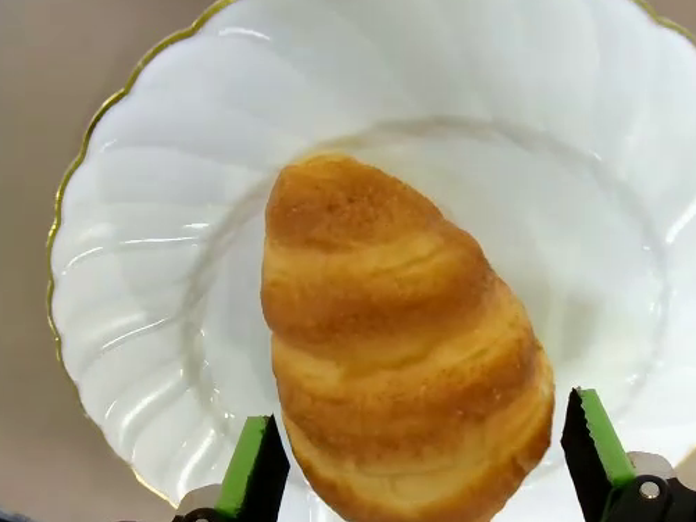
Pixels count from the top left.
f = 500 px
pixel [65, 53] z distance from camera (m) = 0.105
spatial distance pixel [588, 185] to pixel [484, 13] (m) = 0.048
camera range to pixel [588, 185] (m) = 0.110
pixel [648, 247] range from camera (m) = 0.117
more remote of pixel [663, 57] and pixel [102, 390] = pixel [102, 390]
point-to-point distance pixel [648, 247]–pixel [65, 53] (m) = 0.158
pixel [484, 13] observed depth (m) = 0.089
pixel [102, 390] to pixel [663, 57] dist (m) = 0.176
